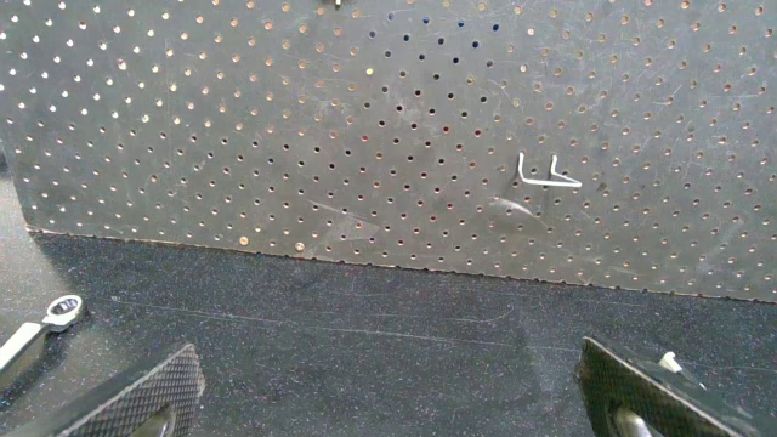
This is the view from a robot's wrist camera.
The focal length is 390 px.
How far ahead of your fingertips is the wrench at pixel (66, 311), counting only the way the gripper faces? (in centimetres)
Approximately 14.6 centimetres
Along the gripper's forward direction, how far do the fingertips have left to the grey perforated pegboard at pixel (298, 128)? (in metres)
Approximately 0.247 metres
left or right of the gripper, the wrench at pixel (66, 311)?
Left
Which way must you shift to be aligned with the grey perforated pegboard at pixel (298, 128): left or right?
Left
